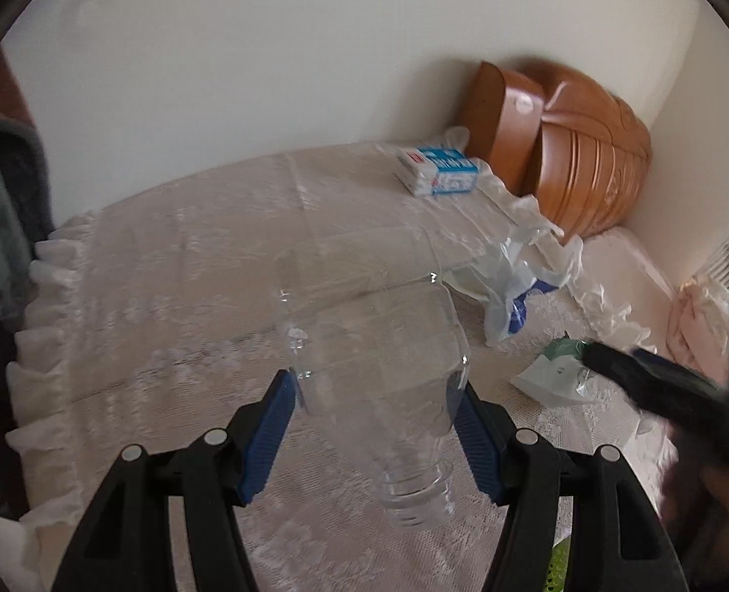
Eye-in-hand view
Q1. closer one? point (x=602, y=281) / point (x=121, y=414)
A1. point (x=121, y=414)

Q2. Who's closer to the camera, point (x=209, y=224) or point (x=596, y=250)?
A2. point (x=209, y=224)

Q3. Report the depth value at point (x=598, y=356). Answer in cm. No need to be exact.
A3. approx. 14 cm

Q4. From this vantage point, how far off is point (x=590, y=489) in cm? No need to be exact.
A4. approx. 5 cm

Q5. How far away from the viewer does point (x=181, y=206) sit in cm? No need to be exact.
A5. approx. 32 cm

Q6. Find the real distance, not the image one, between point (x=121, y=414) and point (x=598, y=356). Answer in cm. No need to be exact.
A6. approx. 35 cm

